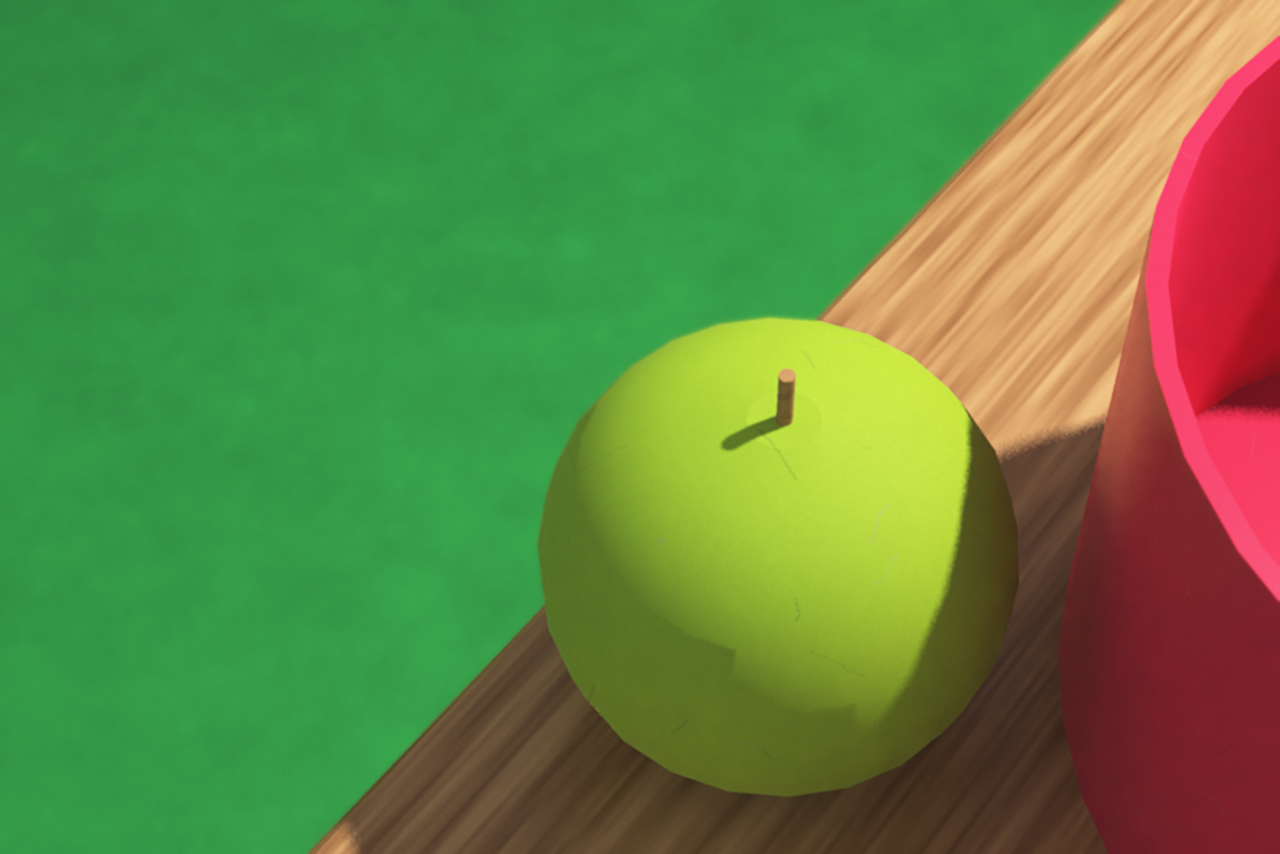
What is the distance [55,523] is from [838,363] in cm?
102.7

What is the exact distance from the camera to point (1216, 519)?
0.761 feet

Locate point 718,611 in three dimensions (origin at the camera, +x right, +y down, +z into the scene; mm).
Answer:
(11, 26, 266)

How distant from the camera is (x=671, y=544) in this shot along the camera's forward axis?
0.268 meters

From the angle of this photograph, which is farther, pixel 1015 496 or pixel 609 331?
pixel 609 331

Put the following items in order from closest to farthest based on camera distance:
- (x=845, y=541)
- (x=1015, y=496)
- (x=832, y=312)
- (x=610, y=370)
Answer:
(x=845, y=541) < (x=1015, y=496) < (x=832, y=312) < (x=610, y=370)

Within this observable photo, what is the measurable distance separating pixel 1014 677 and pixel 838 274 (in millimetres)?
1025

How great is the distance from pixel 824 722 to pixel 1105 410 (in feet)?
0.393

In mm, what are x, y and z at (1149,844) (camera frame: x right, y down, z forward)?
(78, 64, 287)

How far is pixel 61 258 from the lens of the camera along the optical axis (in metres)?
1.365

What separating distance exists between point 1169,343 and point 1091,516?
5.4cm

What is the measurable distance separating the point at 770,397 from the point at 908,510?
0.026 m

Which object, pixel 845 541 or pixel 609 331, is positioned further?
pixel 609 331

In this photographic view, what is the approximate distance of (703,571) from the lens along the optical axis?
266 millimetres

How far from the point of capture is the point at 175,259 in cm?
136.2

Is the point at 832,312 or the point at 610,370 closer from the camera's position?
the point at 832,312

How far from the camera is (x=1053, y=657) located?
0.328 m

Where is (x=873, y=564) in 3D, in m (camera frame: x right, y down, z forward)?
(0.033, 0.019, 0.265)

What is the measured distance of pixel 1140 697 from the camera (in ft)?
0.897

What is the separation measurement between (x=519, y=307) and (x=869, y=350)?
3.434ft

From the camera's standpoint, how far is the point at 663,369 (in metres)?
0.287

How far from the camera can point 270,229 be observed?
1.378 meters

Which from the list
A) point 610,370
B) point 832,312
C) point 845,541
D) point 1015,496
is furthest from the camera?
point 610,370
